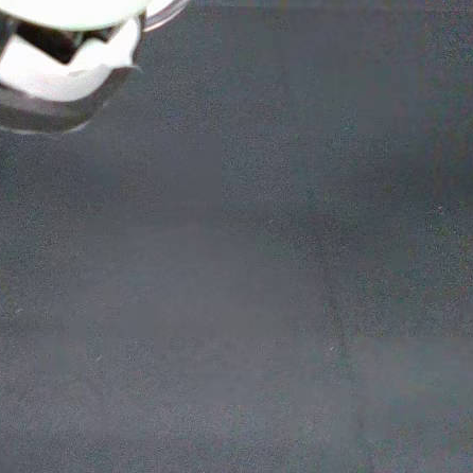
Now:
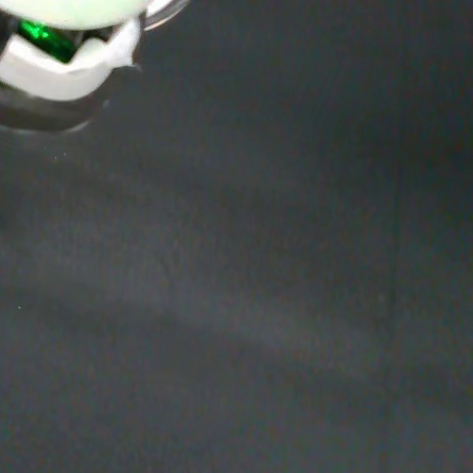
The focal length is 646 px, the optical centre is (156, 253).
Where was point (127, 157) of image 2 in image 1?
[32, 287]
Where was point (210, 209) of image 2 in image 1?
[128, 312]
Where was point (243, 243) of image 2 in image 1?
[170, 335]
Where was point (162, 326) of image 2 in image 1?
[99, 451]
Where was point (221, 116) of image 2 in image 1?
[122, 219]
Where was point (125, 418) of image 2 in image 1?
out of view
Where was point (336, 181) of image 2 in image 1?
[254, 245]
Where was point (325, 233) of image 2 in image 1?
[254, 300]
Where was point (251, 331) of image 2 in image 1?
[199, 427]
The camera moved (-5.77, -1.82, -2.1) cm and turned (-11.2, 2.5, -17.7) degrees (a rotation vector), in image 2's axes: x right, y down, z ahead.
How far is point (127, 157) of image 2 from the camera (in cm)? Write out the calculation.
Match in image 1: (32, 287)
Lens distortion: small
Corrected for the turn = (32, 287) rotated by (11.2, -2.5, 17.7) degrees = (16, 117)
Shift in x = 16 - 127 = -111 px
Pixels from centre = 16 - 156 = -140 px
Depth = (focal length * move right - pixels from centre * move ahead) / shift = (646 * (-5.77) - (-140) * (-2.1)) / (-111) = (-3727.42 - 294) / (-111) = -4021.42 / (-111) = 36.2 cm
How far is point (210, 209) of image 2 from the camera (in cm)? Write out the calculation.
Match in image 1: (128, 312)
Lens distortion: small
Corrected for the turn = (128, 312) rotated by (11.2, -2.5, 17.7) degrees = (103, 172)
Shift in x = 103 - 210 = -107 px
Pixels from centre = 103 - 156 = -53 px
Depth = (focal length * move right - pixels from centre * move ahead) / shift = (646 * (-5.77) - (-53) * (-2.1)) / (-107) = (-3727.42 - 111.3) / (-107) = -3838.72 / (-107) = 35.9 cm
